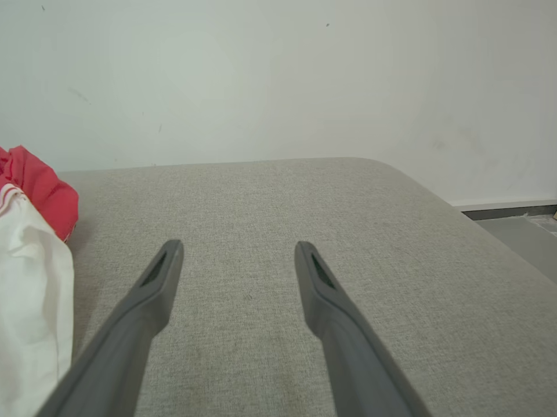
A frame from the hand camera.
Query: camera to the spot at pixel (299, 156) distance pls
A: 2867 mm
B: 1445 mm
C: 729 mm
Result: C
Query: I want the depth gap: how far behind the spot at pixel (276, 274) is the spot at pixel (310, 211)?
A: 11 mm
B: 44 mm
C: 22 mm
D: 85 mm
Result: D
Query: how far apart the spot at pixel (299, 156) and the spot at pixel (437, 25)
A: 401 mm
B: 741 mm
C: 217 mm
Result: A
